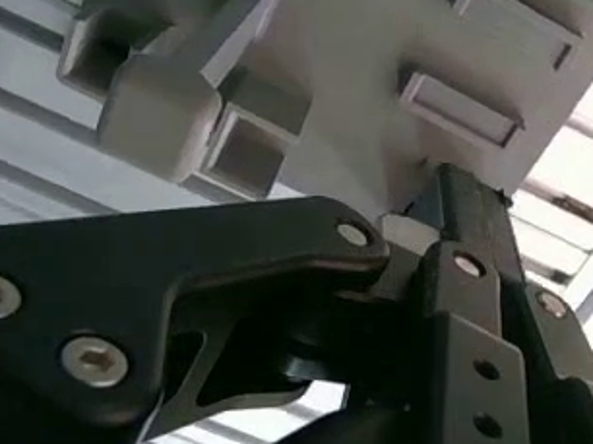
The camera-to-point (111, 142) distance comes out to 233 millimetres.
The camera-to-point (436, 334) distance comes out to 97 millimetres.
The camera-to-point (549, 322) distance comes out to 121 millimetres.
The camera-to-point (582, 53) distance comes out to 328 millimetres.
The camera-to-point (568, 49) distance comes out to 319 millimetres.
